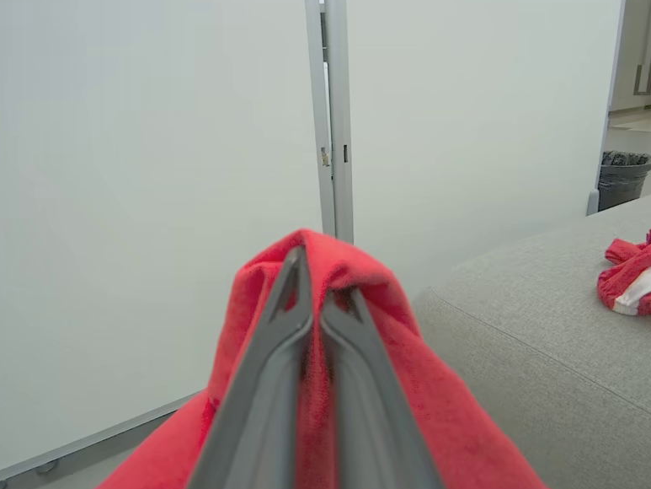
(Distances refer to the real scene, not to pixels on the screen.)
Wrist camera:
Operator: If I drew a straight line from the spot at pixel [257, 40] to the spot at pixel [109, 382], how long would it be? A rough figure will do. Use a full sentence.
Robot: Taking depth into account, the spot at pixel [257, 40] and the spot at pixel [109, 382] are 63 cm apart.
Operator: Find out if the spot at pixel [257, 40] is farther than 90 cm from the camera
Yes or no?
Robot: No.
Operator: Need depth of the spot at pixel [589, 335] from the camera. A rough figure will do. Use a full sentence.
Robot: The distance between the lens and the spot at pixel [589, 335] is 45 cm.
Operator: Where along the depth axis is the spot at pixel [525, 410], counting from the camera? A rough figure will do. Use a full sentence.
Robot: The camera sees the spot at pixel [525, 410] at a depth of 45 cm.
Operator: Work out how far the spot at pixel [530, 219] is from the camera's viewpoint. A rough figure will do. Use a full sentence.
Robot: The estimated depth of the spot at pixel [530, 219] from the camera is 119 cm.
Operator: Estimate the distance between the camera and the spot at pixel [109, 382]. A rough figure will do. Use a full sentence.
Robot: In this image, the depth of the spot at pixel [109, 382] is roughly 68 cm.
